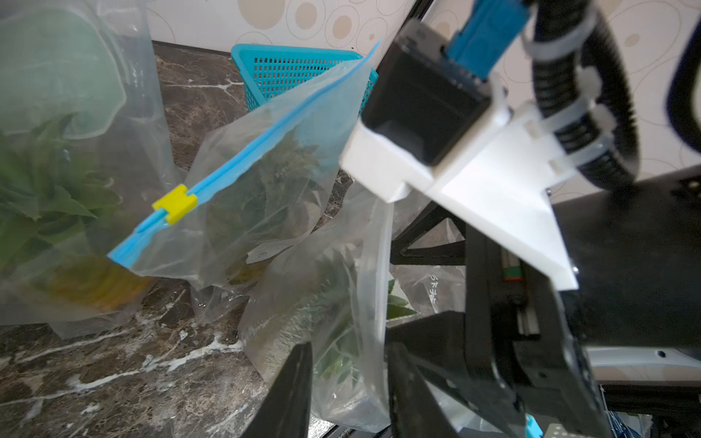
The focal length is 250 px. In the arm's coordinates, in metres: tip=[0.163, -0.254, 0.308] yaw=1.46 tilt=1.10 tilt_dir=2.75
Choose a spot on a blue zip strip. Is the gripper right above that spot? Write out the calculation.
Blue zip strip: pixel (125, 254)
Where the gripper would land: (236, 376)
Offset right in the image ≈ -0.083 m
Offset up in the image ≈ 0.029 m
Image right, in the arm's axes = (cos(yaw), sin(yaw)) = (cos(1.46), sin(1.46)) = (0.111, 0.994)
Image up, in the arm's axes = (-sin(yaw), cos(yaw)) = (-0.994, 0.111)
Move = offset right × image right + offset up × image up = -0.083 × (0.111, 0.994) + 0.029 × (-0.994, 0.111) = (-0.038, -0.079) m
Goal = tip + move = (0.163, -0.254) + (-0.038, -0.079) = (0.125, -0.333) m
Length of the move = √((-0.038)² + (-0.079)²) = 0.088 m
Lined up (within 0.02 m)? 0.088 ≥ 0.02, so no
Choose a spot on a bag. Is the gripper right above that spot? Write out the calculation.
Bag: pixel (86, 156)
Where the gripper would land: (236, 376)
Offset right in the image ≈ -0.157 m
Offset up in the image ≈ 0.123 m
Image right, in the arm's axes = (cos(yaw), sin(yaw)) = (cos(1.46), sin(1.46)) = (0.111, 0.994)
Image up, in the arm's axes = (-sin(yaw), cos(yaw)) = (-0.994, 0.111)
Move = offset right × image right + offset up × image up = -0.157 × (0.111, 0.994) + 0.123 × (-0.994, 0.111) = (-0.140, -0.142) m
Goal = tip + move = (0.163, -0.254) + (-0.140, -0.142) = (0.023, -0.396) m
Length of the move = √((-0.140)² + (-0.142)²) = 0.199 m
Lined up (within 0.02 m)? 0.199 ≥ 0.02, so no
